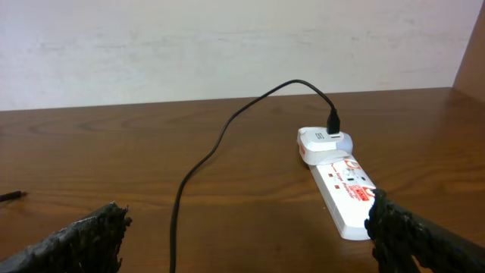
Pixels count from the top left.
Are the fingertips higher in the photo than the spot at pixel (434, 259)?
Yes
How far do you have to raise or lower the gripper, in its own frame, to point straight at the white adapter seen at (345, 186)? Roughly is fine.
Down by 113 mm
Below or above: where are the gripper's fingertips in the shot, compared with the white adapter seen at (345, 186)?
Below
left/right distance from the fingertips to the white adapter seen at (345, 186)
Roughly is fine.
Right by 131 mm
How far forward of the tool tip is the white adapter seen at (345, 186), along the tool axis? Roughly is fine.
181 mm
